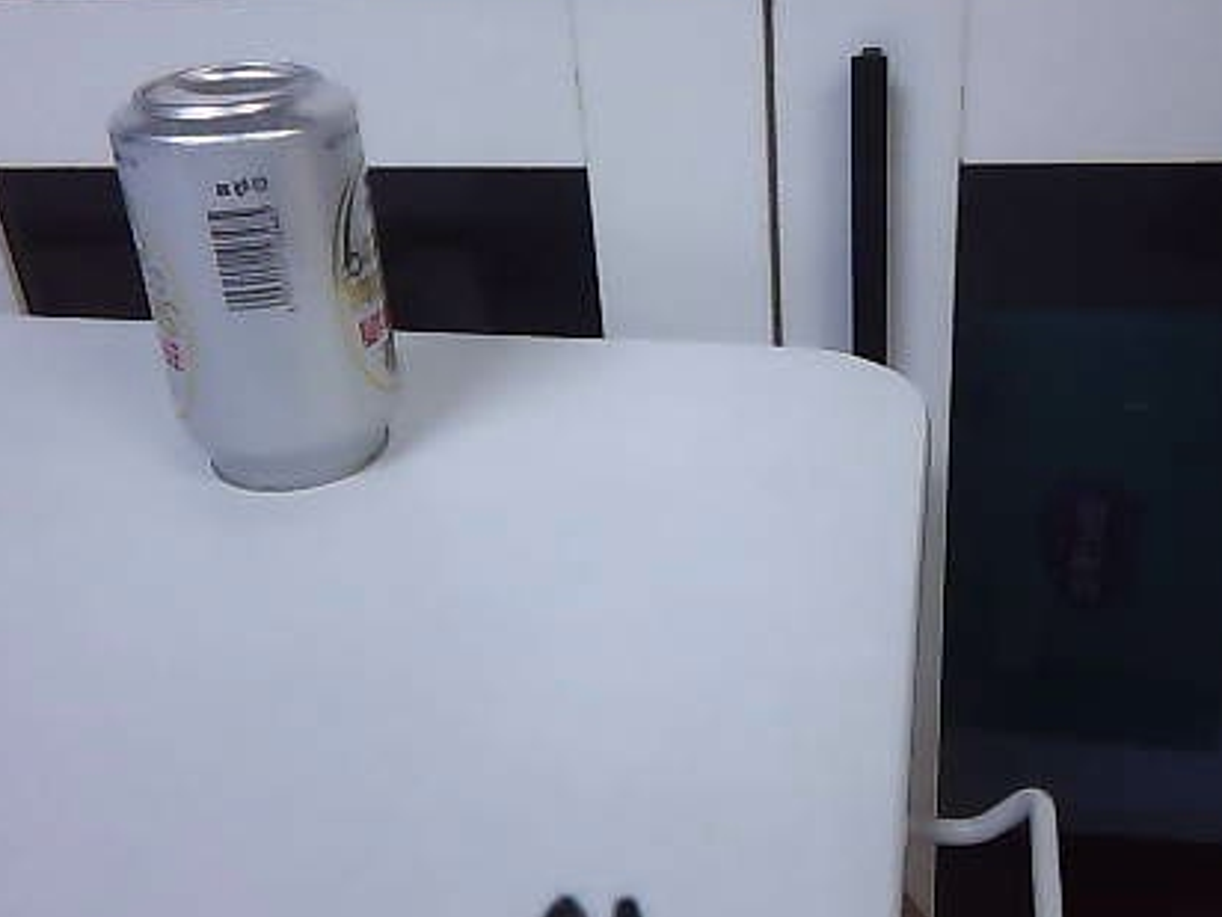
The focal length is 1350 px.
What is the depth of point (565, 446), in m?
0.423
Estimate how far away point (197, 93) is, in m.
0.365
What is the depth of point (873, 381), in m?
0.455
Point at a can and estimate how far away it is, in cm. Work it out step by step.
Pixel: (238, 155)
Edge pixels: (220, 62), (305, 484)
Apparent size = √((305 − 220)² + (484 − 62)²) = 430 px
Physical size ≈ 12.3 cm
Distance = focal length × physical size / apparent size = 1350 × 12.3 / 430 = 38.6 cm
